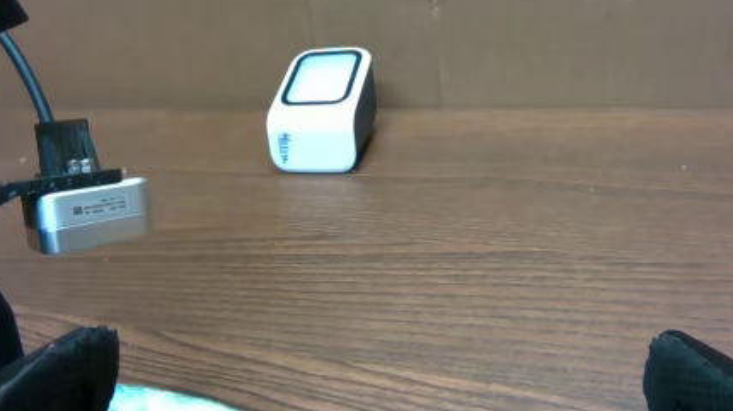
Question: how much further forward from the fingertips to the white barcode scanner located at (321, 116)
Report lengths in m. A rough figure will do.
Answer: 0.42

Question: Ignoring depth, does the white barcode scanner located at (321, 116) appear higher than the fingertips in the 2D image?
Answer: Yep.

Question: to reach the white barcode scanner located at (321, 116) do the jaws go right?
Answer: Nope.

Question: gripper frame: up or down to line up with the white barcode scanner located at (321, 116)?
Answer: down

